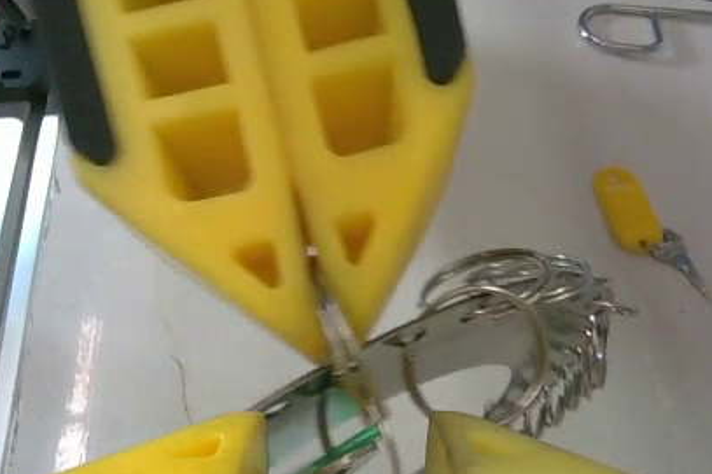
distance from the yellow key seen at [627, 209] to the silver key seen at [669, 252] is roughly 1 inch
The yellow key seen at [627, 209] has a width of 1 inch.
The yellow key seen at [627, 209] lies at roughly 13 inches from the camera.
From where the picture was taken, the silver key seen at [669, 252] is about 12 inches away.
